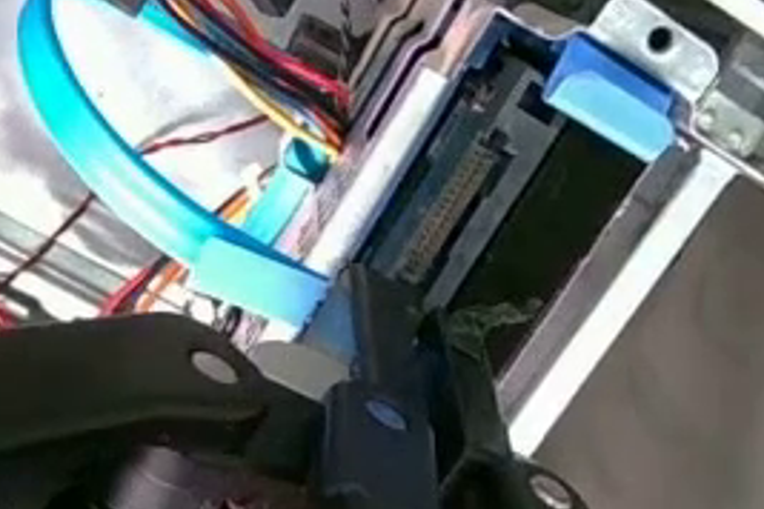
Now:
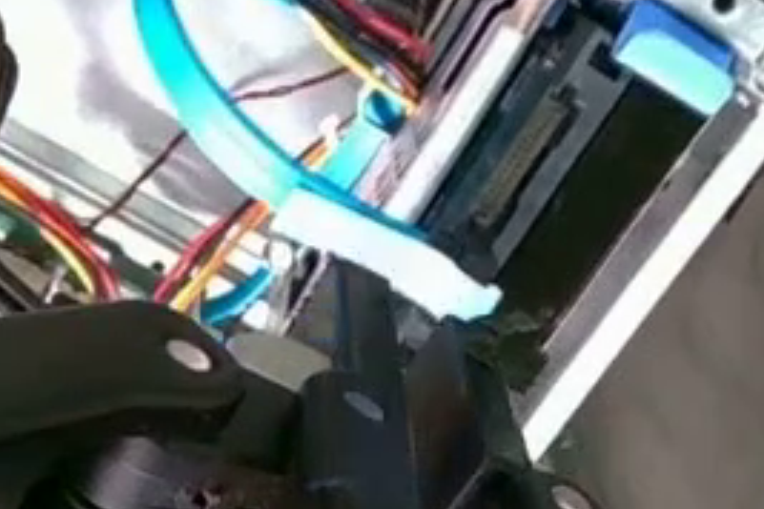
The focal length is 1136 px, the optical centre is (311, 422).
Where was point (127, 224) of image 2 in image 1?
[45, 278]
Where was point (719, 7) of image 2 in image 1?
[655, 45]
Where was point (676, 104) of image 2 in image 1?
[613, 149]
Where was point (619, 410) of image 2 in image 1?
[563, 464]
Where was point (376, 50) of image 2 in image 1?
[294, 96]
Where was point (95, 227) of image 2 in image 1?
[12, 282]
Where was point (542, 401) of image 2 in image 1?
hidden
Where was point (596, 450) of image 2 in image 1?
hidden
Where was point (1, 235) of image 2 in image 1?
out of view
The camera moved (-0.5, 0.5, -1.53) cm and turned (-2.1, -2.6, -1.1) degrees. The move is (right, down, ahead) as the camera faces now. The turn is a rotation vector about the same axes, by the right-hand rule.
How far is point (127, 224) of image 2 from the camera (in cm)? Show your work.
Match in image 1: (45, 278)
Lens distortion: small
Corrected for the turn = (45, 278) rotated by (2.1, 2.6, 1.1) degrees = (101, 232)
Disparity in x = 101 - 127 = -26 px
Pixels from centre = 101 - 311 = -210 px
Depth = (focal length * move right - pixels from centre * move ahead) / disparity = (1136 * (-0.5) - (-210) * (-1.53)) / (-26) = (-568 - 321.3) / (-26) = -889.3 / (-26) = 34.2 cm
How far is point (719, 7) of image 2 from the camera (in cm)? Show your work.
Match in image 1: (655, 45)
Lens distortion: small
Corrected for the turn = (655, 45) rotated by (2.1, 2.6, 1.1) degrees = (725, -1)
Disparity in y = -1 - 7 = -8 px, too small to triangulate
Estimated depth ~ 15.7 cm
